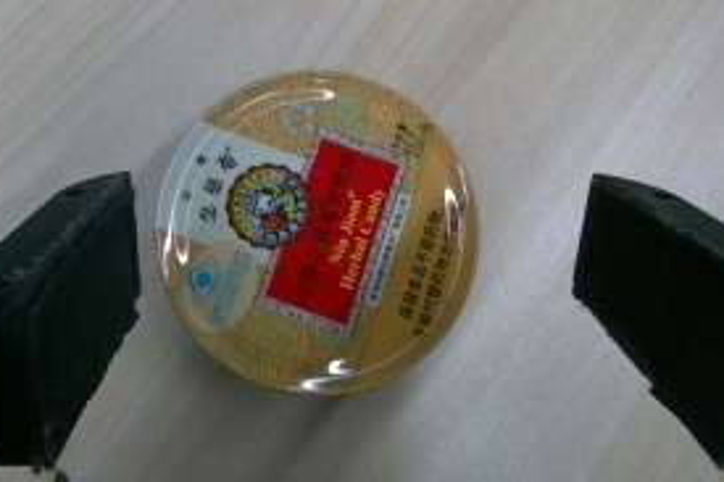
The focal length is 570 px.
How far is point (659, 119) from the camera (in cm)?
15.7
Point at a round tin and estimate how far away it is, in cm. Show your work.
Location: (317, 217)
Edges: (156, 233), (477, 233)
Apparent size = 477 - 156 = 321 px
Real size ≈ 6.9 cm
Distance from the camera = focal length · real size / apparent size = 570 · 6.9 / 321 = 12.3 cm
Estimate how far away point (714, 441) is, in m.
0.07
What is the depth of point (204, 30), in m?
0.16
